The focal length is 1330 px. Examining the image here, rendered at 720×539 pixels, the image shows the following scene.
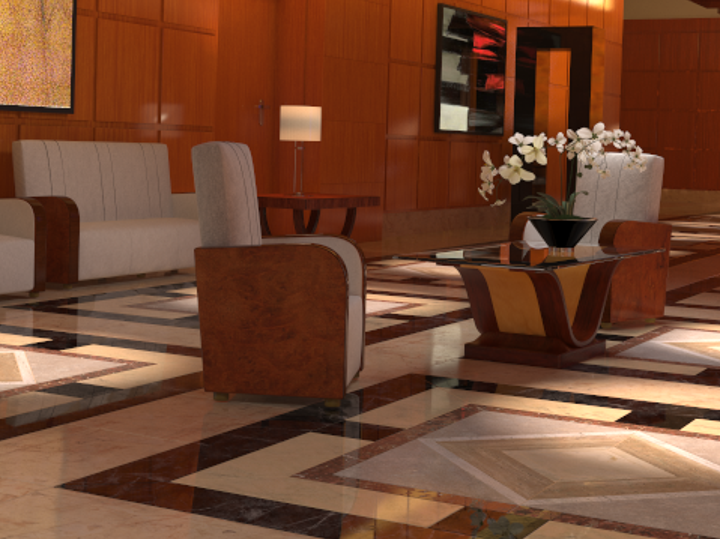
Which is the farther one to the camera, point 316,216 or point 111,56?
point 316,216

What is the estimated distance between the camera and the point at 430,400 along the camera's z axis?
5.15 meters

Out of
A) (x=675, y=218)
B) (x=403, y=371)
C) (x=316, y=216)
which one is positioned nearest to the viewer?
(x=403, y=371)

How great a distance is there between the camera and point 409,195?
1445cm

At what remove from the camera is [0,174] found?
8807 mm

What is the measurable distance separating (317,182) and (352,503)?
886 cm

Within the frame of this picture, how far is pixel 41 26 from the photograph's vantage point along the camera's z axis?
896 centimetres

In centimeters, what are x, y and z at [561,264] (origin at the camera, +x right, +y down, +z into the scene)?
(84, -2, 560)

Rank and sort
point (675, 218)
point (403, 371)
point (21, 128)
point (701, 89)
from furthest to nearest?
point (701, 89) → point (675, 218) → point (21, 128) → point (403, 371)

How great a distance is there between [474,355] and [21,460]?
105 inches

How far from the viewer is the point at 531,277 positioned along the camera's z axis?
591 centimetres

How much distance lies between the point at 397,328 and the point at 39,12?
143 inches

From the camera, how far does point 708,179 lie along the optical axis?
88.6 ft

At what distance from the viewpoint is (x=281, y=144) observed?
1251cm

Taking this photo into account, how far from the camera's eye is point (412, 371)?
228 inches

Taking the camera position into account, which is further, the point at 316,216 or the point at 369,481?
the point at 316,216

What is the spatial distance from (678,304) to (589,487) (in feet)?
16.4

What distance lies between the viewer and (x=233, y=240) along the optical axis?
5.00 metres

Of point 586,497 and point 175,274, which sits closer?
point 586,497

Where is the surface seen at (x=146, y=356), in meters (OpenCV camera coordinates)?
(-0.95, 0.39, 5.95)

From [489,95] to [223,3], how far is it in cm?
528

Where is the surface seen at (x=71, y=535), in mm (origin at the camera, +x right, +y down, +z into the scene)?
(-702, 644, 3276)

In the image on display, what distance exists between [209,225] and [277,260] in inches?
12.3
